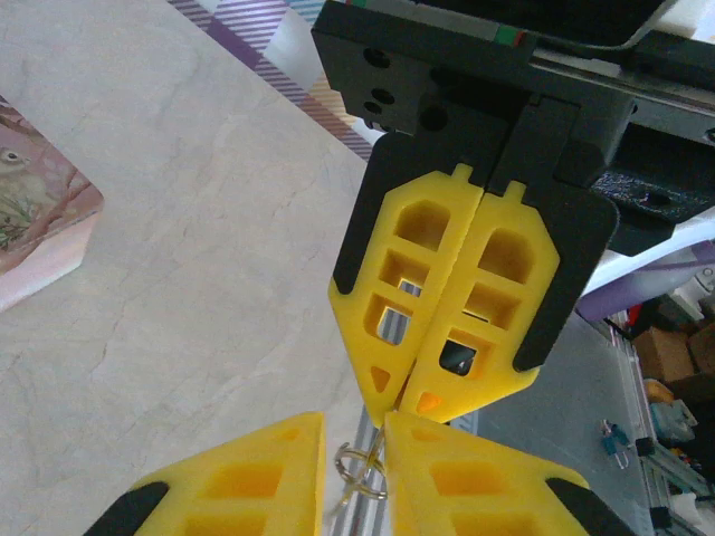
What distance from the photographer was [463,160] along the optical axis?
9.3 cm

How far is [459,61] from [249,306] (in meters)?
0.37

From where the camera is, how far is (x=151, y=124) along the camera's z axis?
471 millimetres

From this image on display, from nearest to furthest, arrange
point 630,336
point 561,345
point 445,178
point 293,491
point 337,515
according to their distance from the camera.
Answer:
point 293,491
point 445,178
point 337,515
point 561,345
point 630,336

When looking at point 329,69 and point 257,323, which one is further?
point 257,323

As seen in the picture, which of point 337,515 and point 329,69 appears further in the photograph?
point 337,515

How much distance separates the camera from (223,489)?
0.233 ft

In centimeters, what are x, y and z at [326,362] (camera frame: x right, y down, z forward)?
(-2.5, 9.7, 45.7)

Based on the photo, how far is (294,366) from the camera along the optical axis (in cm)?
43.1

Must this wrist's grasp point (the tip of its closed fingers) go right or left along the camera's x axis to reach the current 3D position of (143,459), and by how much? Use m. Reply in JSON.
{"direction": "left", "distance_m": 0.153}

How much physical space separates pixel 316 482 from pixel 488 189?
6.5 centimetres

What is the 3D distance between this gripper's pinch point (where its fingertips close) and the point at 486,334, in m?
0.04

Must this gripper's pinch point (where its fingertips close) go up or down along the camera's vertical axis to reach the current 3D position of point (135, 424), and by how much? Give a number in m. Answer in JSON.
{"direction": "down", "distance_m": 0.081}

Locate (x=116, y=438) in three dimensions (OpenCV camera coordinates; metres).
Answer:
(-0.170, 0.123, 0.315)

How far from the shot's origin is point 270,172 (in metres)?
0.54

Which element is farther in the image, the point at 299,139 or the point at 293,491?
the point at 299,139

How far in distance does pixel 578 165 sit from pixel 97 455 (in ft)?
1.13

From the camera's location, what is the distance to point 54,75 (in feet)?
1.41

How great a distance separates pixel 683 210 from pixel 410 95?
7.6 cm

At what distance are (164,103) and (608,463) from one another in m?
0.81

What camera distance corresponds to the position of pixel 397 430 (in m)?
0.08

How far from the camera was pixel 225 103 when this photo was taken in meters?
0.56

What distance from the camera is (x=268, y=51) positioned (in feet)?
2.22

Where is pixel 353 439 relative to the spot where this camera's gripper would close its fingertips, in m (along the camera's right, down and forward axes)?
(0.002, 0.132, 0.338)

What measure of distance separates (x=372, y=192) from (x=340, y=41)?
0.04 meters

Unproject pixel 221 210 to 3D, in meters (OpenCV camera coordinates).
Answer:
(-0.139, -0.064, 0.472)

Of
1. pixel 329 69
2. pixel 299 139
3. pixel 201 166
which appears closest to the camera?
pixel 329 69
